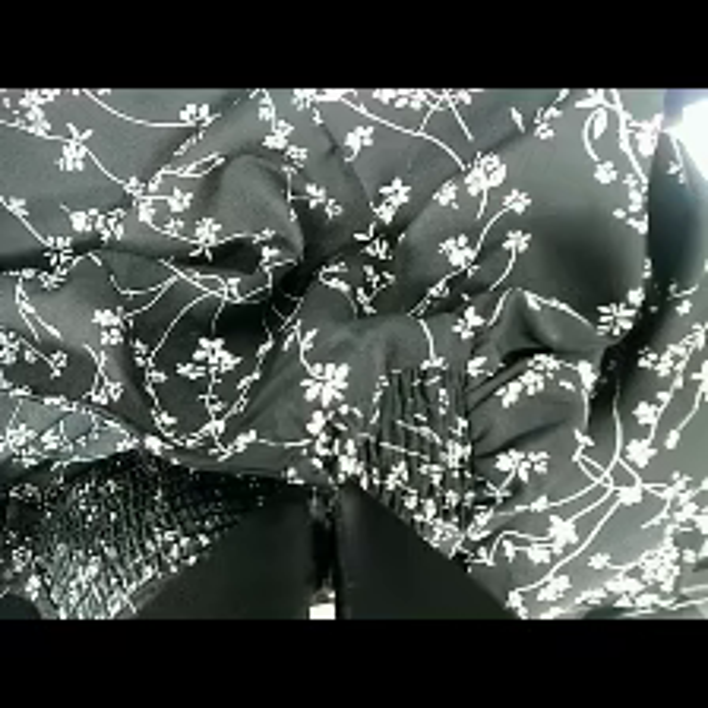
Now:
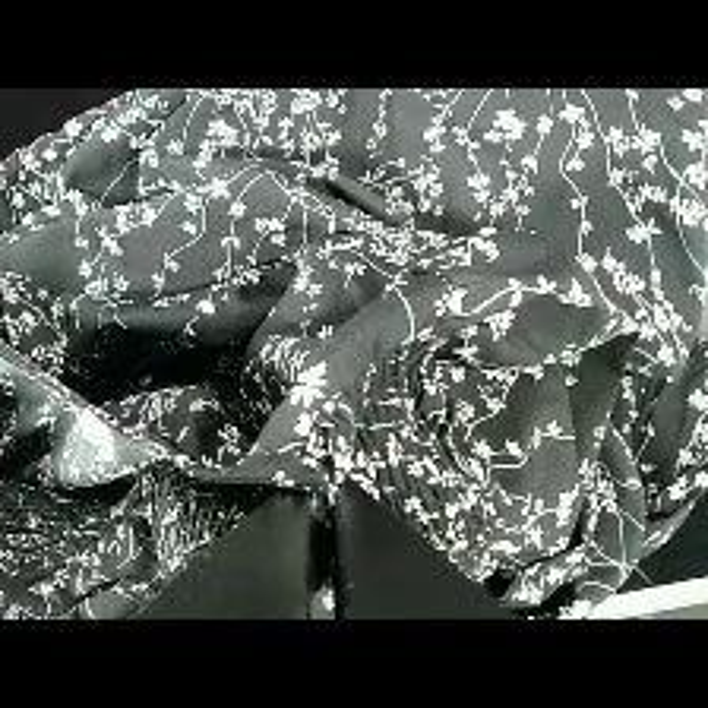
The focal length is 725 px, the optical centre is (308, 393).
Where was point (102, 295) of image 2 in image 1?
out of view
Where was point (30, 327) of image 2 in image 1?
out of view
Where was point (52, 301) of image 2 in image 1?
out of view
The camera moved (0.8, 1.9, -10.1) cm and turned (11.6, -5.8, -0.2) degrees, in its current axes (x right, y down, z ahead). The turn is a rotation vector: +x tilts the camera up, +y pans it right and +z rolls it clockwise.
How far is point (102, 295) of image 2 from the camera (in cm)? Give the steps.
Match in image 1: out of view, so can't triangulate
Depth ≈ 29.6 cm
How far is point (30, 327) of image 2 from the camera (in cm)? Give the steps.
Match in image 1: out of view, so can't triangulate
Depth ≈ 30.2 cm
